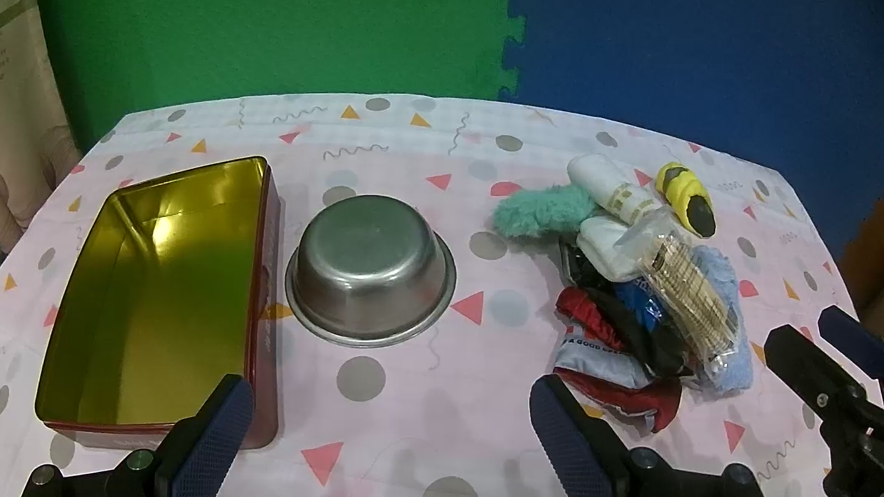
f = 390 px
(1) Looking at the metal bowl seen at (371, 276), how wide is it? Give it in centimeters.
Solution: 11.2 cm
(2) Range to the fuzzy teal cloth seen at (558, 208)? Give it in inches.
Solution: 10.7 in
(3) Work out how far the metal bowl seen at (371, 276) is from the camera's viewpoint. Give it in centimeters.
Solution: 24.3 cm
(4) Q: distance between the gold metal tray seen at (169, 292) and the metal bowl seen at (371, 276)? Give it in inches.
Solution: 7.0 in
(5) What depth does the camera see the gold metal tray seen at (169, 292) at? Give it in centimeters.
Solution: 28.4 cm
